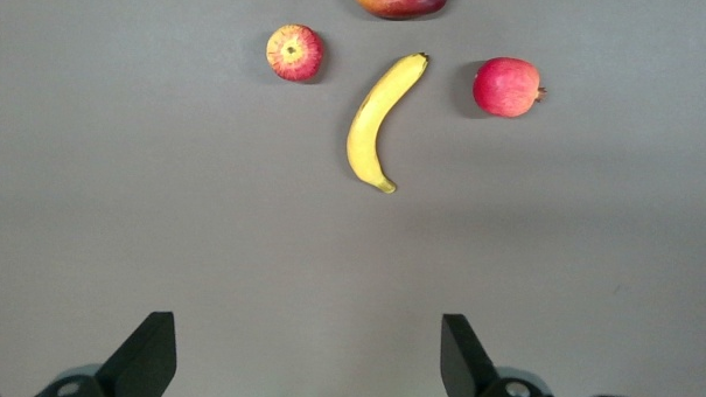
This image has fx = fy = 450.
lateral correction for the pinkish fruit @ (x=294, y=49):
Left.
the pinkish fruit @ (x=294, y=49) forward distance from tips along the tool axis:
41.3 cm.
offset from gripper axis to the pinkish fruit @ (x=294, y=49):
Left by 4.2 cm, then up by 17.1 cm.
